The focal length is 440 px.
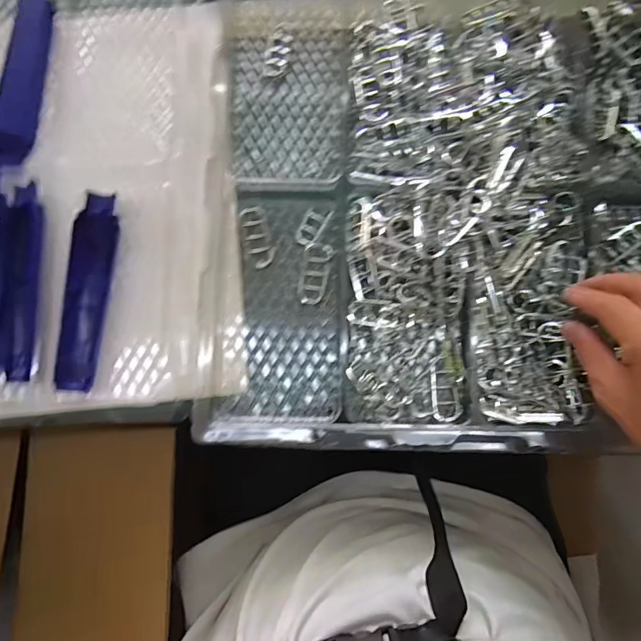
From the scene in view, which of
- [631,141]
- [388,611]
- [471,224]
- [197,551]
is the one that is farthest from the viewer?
[197,551]

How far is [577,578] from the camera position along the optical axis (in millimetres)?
762

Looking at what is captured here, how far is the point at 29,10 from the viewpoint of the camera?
1.352 feet

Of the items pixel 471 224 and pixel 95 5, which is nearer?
pixel 471 224

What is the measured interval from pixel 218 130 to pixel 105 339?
0.681ft

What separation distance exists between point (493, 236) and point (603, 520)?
657mm

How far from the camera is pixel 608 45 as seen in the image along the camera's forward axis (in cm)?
41.3

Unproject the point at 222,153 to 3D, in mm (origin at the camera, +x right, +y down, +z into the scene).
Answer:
(-88, -149, 393)

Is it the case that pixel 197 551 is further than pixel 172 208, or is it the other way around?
pixel 197 551

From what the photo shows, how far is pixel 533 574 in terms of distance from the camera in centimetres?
39.4

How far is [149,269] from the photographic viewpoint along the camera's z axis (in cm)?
37.5

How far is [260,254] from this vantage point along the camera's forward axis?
0.376 meters

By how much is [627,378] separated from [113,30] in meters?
0.525

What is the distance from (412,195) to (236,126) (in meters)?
0.175

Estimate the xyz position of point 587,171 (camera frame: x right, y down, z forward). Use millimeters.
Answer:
(224, -125, 369)

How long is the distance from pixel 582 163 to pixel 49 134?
46.6 centimetres

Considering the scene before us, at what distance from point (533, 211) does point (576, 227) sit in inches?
1.77

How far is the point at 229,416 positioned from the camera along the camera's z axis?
1.150 ft

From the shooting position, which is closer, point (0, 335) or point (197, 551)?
point (0, 335)

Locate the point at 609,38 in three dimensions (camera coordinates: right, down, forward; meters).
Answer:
(0.271, -0.265, 0.414)

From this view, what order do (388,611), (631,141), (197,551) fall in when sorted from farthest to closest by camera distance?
(197,551), (631,141), (388,611)

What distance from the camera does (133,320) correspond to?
0.375m

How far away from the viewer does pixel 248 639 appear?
1.143ft
